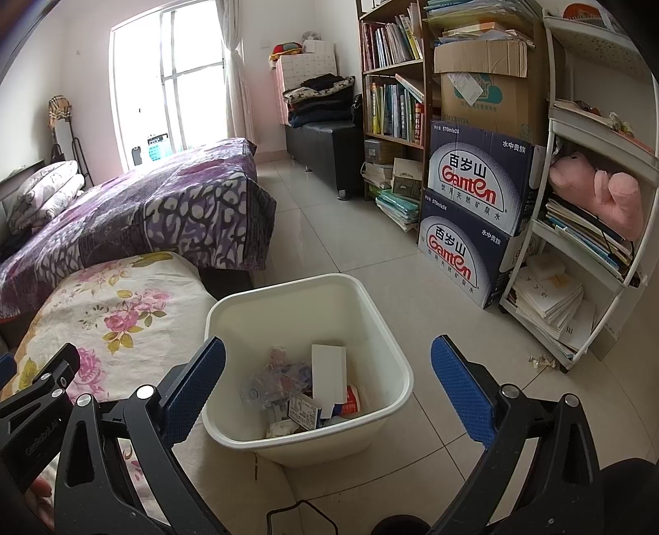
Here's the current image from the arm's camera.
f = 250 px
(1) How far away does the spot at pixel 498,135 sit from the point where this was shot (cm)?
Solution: It's roughly 43.3 centimetres from the lens.
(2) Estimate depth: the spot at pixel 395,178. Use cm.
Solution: Maybe 86.5 centimetres.
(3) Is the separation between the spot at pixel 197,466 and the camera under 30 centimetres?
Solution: yes
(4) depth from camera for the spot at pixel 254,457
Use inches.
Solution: 10.0 inches from the camera.
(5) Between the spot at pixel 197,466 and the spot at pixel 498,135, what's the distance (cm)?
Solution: 76.9 centimetres
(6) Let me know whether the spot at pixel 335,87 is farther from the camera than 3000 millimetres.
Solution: no
